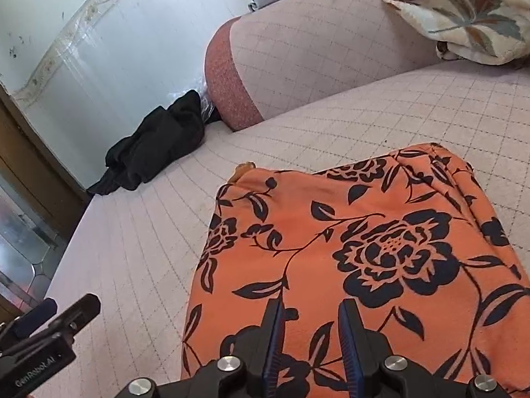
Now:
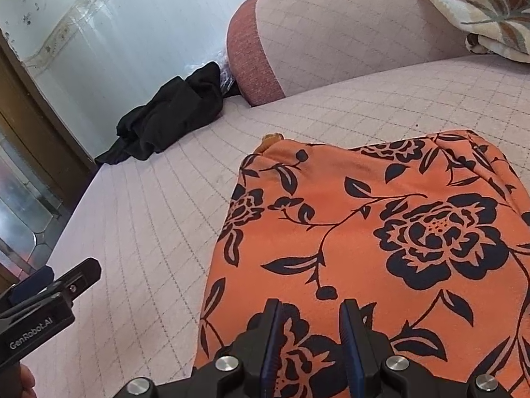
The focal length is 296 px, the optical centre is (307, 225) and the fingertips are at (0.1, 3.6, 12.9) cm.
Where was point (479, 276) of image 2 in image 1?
[431, 291]
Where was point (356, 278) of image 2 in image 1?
[316, 299]
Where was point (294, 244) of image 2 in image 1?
[261, 270]
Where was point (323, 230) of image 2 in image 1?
[288, 255]
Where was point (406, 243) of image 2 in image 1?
[362, 263]
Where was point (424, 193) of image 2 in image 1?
[383, 212]
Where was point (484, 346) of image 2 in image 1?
[436, 359]
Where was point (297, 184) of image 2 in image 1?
[268, 211]
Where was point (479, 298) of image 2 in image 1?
[429, 313]
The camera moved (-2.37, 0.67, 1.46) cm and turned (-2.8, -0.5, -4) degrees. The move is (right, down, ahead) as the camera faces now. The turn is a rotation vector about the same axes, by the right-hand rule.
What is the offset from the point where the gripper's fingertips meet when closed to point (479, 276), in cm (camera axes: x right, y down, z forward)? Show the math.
Same point in image 1: (431, 291)
Lens distortion: too large to triangulate
Depth by eye ≈ 13.2 cm
Right of the camera ≈ 8.9 cm
Down from the camera ≈ 2.6 cm
Offset = (right, down, depth) - fingertips = (8.9, 2.6, 13.2) - (0.1, 3.6, 12.9) = (8.8, -1.0, 0.3) cm
Between the fingers? no
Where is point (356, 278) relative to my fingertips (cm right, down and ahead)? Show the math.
Same point in image 1: (316, 299)
Lens distortion: small
Corrected for the turn = (316, 299) rotated by (2.8, 0.5, 4) degrees = (314, 284)
Parallax in x = 314 - 356 = -42 px
Pixels from centre = 314 - 307 = 7 px
Depth = (focal length · move right - pixels from centre · move ahead) / parallax = (296 · (-2.37) - 7 · 1.46) / (-42) = (-701.52 - 10.22) / (-42) = -711.74 / (-42) = 16.9 cm
Right of the camera = (x - centre x) · depth / focal length = (356 - 307) · 16.9 / 296 = 2.8 cm
Down from the camera = (y - centre y) · depth / focal length = (278 - 225) · 16.9 / 296 = 3.0 cm
Offset = (right, down, depth) - fingertips = (2.8, 3.0, 16.9) - (0.1, 3.6, 12.9) = (2.7, -0.6, 4.0) cm
Between the fingers? no
